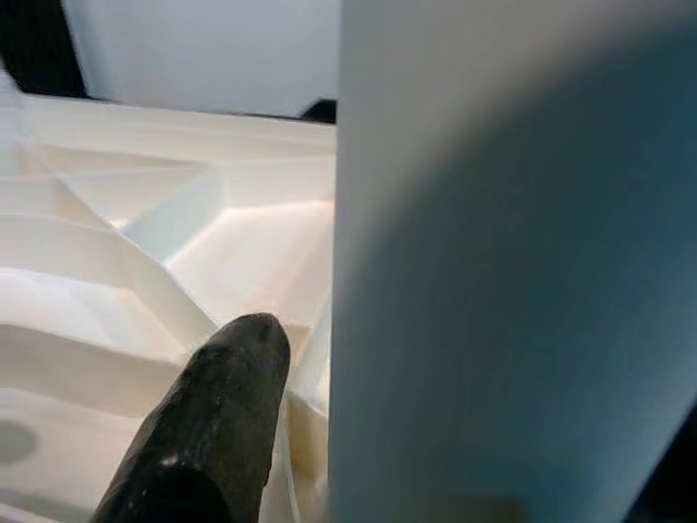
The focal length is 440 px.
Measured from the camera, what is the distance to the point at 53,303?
0.127 meters

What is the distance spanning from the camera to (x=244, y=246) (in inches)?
6.56

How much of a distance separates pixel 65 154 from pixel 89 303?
95 millimetres

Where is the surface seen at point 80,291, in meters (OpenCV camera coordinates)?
(-0.083, 0.011, 0.134)

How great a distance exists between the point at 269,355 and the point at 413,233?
3.9 cm

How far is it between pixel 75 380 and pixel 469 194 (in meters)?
0.105

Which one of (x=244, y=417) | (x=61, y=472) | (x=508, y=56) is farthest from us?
(x=61, y=472)

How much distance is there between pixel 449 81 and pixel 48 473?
0.365 ft

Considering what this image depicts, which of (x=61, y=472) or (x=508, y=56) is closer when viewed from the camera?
(x=508, y=56)

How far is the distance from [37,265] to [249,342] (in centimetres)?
10.3

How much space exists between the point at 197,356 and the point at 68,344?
0.058 m

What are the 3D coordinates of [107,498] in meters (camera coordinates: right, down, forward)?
(-0.030, 0.030, 0.054)

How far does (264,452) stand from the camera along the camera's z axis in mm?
69

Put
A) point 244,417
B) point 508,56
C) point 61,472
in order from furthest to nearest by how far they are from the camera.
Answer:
point 61,472, point 244,417, point 508,56

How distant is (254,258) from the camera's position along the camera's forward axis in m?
0.160

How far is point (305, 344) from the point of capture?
110mm

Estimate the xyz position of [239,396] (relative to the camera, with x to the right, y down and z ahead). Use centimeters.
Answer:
(-1.7, 2.2, 6.7)

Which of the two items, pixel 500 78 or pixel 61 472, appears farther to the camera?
pixel 61 472

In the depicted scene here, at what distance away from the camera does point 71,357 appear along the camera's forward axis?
0.106 m

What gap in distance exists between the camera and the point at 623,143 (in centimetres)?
4.7

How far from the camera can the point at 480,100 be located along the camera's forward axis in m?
0.046

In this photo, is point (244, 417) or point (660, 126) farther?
point (244, 417)

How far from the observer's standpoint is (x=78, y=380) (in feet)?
0.349
